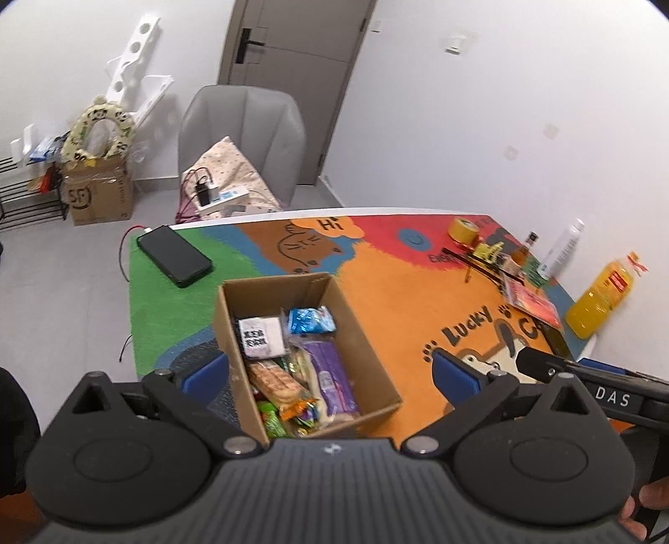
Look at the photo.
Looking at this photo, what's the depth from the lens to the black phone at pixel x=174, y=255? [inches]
19.4 in
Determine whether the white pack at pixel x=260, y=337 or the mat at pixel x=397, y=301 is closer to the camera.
the white pack
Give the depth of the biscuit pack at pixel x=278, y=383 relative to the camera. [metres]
0.335 m
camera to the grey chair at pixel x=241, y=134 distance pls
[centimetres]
105.9 cm
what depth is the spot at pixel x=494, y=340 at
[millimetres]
582 mm
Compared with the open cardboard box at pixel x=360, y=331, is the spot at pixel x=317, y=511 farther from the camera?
no
